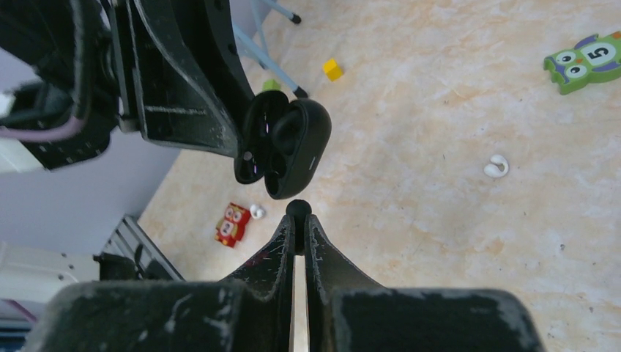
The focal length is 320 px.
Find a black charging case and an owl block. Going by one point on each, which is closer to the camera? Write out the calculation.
Black charging case: pixel (285, 131), depth ≈ 17.4 cm
Owl block: pixel (583, 65), depth ≈ 34.6 cm
Compare the depths: 17.4 < 34.6
Closer: black charging case
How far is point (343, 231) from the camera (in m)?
0.442
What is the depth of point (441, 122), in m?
0.430
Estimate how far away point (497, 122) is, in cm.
38.9
